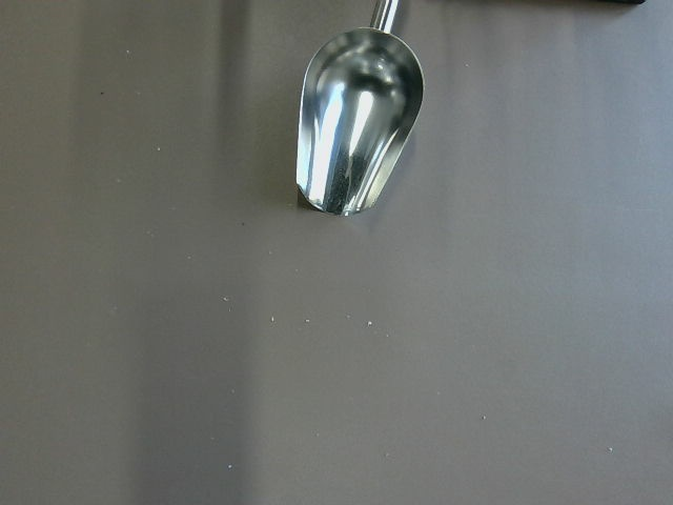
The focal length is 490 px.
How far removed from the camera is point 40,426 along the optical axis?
38.3cm

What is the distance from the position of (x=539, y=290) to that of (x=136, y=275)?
338 mm

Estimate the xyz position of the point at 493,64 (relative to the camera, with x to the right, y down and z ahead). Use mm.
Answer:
(139, -166, 434)

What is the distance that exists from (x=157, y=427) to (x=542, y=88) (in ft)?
1.43

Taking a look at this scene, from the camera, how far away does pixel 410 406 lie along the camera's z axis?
0.40 metres

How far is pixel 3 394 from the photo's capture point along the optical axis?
15.13 inches

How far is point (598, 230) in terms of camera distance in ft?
1.38

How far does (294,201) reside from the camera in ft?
1.35

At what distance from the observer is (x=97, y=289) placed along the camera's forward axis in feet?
1.30

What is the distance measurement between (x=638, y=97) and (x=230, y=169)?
1.211 ft

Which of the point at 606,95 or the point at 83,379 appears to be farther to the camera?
the point at 606,95

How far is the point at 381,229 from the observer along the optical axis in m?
0.41

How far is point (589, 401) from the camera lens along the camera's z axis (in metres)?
0.40

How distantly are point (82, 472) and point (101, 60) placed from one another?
34.1cm

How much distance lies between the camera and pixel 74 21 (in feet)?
1.39

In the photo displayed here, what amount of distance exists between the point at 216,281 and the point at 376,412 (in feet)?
0.56

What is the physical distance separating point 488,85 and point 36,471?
491 mm

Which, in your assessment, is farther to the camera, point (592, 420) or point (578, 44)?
point (578, 44)

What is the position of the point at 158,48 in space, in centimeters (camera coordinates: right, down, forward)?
(-15.6, -17.6, 42.3)

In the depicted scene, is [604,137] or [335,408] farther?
[604,137]

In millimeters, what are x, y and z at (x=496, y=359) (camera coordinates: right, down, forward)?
(132, 90, 404)
